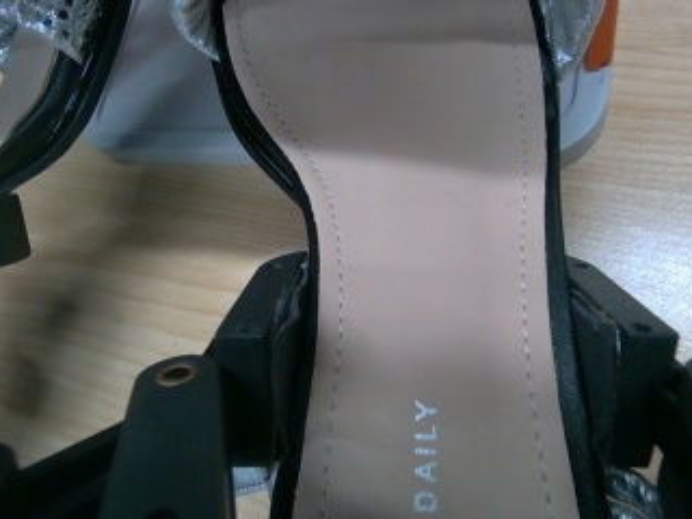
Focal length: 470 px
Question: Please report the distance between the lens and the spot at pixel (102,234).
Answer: Roughly 236 millimeters.

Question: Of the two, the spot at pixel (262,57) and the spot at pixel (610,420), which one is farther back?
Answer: The spot at pixel (262,57).

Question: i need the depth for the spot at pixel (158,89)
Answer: Roughly 231 millimeters.

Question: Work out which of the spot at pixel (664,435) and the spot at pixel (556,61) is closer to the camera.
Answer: The spot at pixel (664,435).

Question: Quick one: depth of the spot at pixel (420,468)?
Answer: Roughly 69 millimeters.

